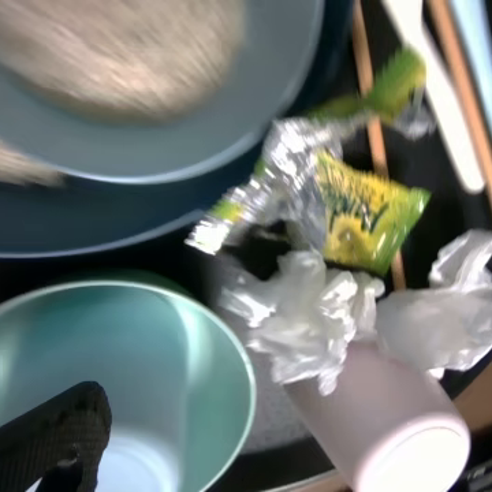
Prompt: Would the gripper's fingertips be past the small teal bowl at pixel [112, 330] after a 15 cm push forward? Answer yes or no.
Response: Yes

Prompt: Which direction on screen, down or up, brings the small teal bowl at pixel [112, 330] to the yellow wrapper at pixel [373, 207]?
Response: Up

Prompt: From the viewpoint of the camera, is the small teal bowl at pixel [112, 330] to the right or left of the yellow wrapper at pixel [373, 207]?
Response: Left

